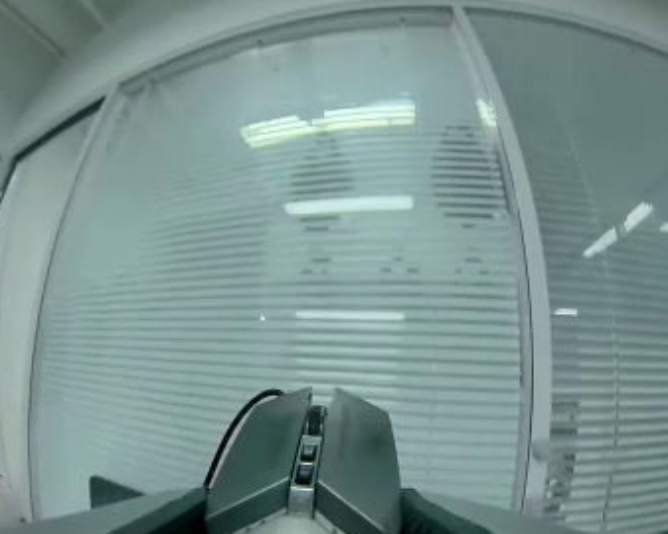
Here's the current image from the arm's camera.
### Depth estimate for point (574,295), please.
50.2 centimetres

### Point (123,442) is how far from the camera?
51.8 centimetres

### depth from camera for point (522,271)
52.6 centimetres

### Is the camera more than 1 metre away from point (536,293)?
no

